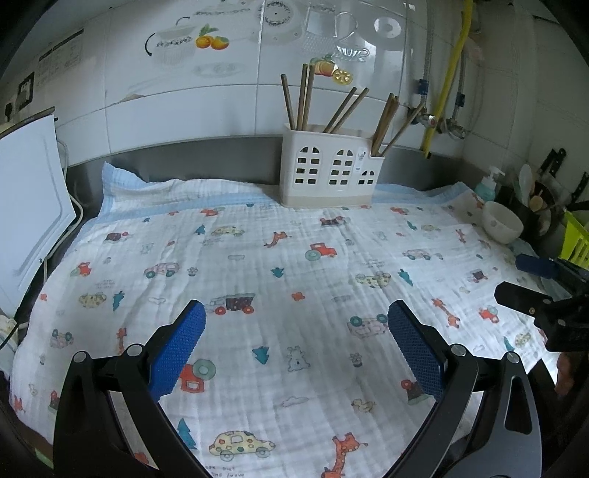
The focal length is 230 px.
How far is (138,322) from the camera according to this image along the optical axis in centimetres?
18.9

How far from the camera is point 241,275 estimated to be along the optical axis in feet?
0.875

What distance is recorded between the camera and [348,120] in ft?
1.467

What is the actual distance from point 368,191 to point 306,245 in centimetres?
20.2

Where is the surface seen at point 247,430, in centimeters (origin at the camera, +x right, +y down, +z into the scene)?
(-3.8, 15.2, 12.8)

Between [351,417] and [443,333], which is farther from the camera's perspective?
[443,333]

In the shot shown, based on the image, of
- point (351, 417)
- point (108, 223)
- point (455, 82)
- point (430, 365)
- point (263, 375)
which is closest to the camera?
point (430, 365)

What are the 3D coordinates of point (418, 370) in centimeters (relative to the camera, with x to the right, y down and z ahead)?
(4.9, 5.3, 7.1)

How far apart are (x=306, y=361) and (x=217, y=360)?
0.082 meters

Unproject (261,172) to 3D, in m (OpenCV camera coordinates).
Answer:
(-0.073, -0.134, 0.451)

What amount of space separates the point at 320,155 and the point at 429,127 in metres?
0.305

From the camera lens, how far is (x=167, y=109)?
1.110ft

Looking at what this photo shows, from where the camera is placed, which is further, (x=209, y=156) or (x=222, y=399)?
(x=209, y=156)

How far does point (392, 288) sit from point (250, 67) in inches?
17.60

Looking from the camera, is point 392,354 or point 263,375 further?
point 392,354

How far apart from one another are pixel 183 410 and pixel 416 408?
20.4 cm

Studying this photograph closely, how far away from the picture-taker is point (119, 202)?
14.46 inches

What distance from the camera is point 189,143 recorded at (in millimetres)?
381

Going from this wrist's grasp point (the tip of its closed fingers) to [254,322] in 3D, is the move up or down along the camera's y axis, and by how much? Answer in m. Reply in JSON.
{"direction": "down", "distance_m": 0.051}

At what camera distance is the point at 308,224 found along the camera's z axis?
37.1cm

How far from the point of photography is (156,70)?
0.925ft

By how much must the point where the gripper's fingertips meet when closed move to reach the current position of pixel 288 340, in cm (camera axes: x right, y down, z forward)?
(-0.8, 6.4, 7.4)

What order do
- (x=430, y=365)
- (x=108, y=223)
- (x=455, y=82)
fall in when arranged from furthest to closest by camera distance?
(x=455, y=82) → (x=108, y=223) → (x=430, y=365)

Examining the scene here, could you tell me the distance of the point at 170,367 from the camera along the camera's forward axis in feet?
0.223

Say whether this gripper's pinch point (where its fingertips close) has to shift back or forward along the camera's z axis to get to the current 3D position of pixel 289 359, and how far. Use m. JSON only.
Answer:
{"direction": "forward", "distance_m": 0.057}

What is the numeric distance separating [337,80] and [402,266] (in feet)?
1.269

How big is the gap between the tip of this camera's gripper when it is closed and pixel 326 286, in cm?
14.2
